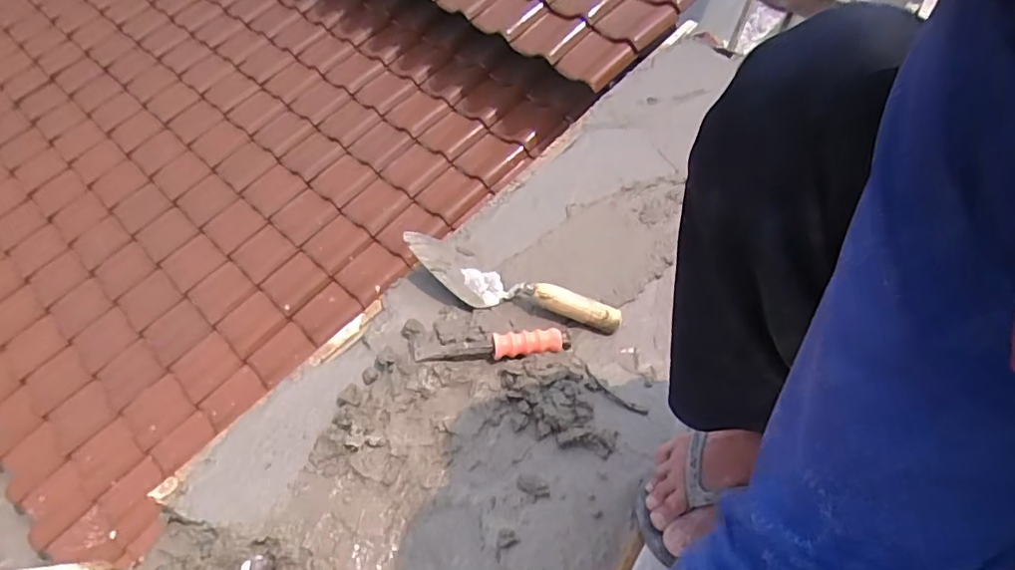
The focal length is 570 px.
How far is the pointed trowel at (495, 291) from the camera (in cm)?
81.7
